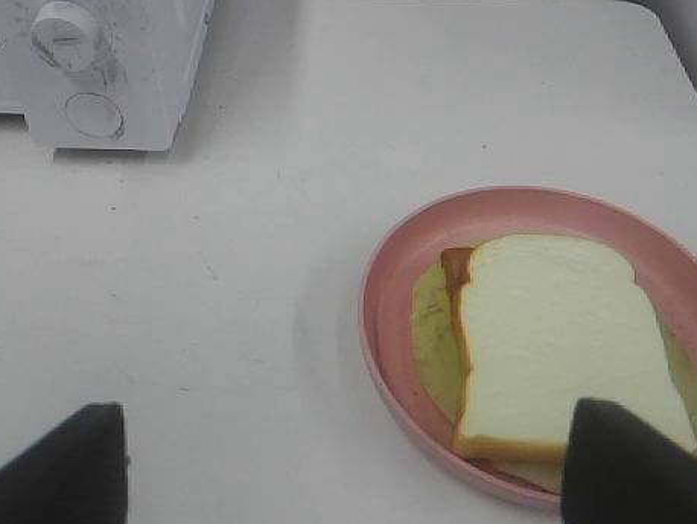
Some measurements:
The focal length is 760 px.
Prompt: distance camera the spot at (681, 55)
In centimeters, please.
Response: 67.9 cm

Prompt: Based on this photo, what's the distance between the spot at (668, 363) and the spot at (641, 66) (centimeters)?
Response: 34.7 cm

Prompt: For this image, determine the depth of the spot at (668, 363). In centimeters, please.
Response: 35.9 cm

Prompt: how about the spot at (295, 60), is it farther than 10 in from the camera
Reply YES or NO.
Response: YES

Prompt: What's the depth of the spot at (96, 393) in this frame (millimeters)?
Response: 396 mm

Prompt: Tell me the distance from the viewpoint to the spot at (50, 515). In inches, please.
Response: 3.6 in

